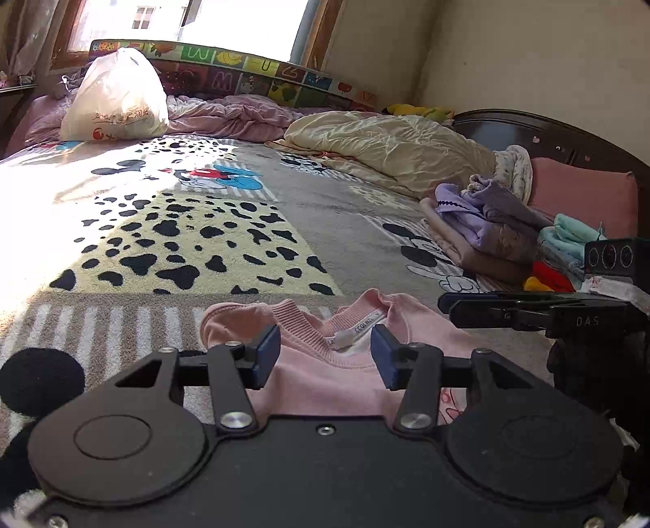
- Quick one: the spot at pixel x=546, y=93 or the cartoon-print blanket @ x=284, y=211, which is farther out from the camera?
A. the spot at pixel x=546, y=93
B. the cartoon-print blanket @ x=284, y=211
- A
- For my depth test, please say which of the spot at pixel x=418, y=14 and the spot at pixel x=89, y=111 is the farther object.
A. the spot at pixel x=418, y=14
B. the spot at pixel x=89, y=111
- A
- From the camera, how far is the spot at pixel x=197, y=242?
A. 327 millimetres
B. 565 millimetres
- A
- What is the depth value of the spot at pixel x=203, y=76?
A. 890 millimetres
B. 1248 millimetres
- B
- Length of the straight line joining the spot at pixel x=85, y=348 and the cartoon-print blanket @ x=284, y=211?
A. 777 millimetres
B. 1548 millimetres
C. 390 millimetres
- C
- Which is the far one, the spot at pixel x=339, y=157 or the spot at pixel x=85, y=348?
A. the spot at pixel x=339, y=157
B. the spot at pixel x=85, y=348
- A
